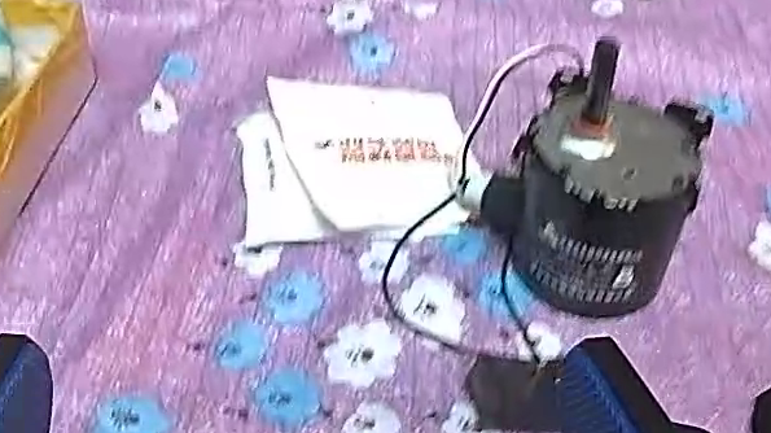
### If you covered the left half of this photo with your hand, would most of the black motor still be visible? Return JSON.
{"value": "yes"}

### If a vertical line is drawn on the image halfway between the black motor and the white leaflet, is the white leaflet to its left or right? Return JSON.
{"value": "left"}

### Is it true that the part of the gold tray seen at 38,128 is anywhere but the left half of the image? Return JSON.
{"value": "no"}

